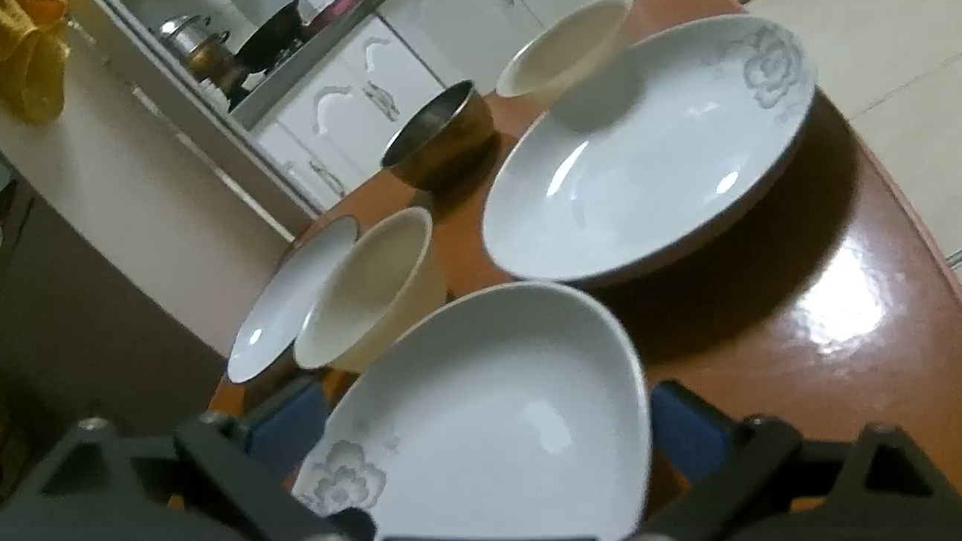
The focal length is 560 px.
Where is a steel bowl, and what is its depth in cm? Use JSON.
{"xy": [450, 133], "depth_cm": 37.5}
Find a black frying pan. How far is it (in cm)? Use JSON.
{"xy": [280, 29], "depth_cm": 139.5}
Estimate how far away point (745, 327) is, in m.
0.16
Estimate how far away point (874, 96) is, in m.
0.86
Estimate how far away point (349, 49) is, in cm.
138.2
